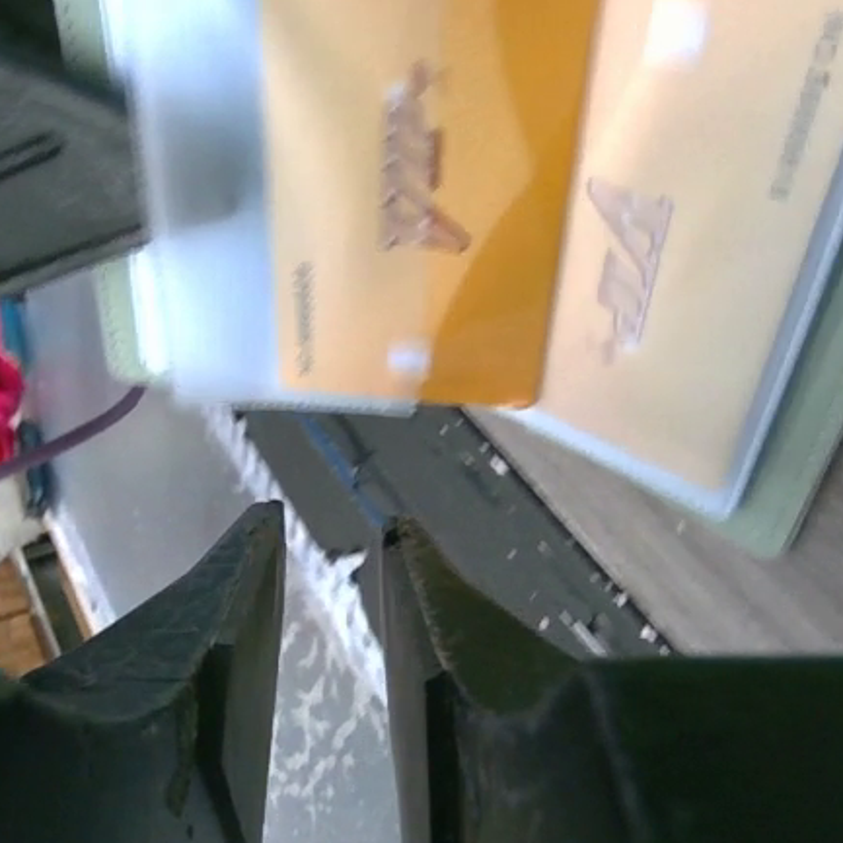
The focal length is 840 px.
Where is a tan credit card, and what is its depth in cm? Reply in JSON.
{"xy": [427, 43], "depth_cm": 13.6}
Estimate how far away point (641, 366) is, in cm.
16.6
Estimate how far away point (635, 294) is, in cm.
16.0
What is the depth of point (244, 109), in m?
0.144
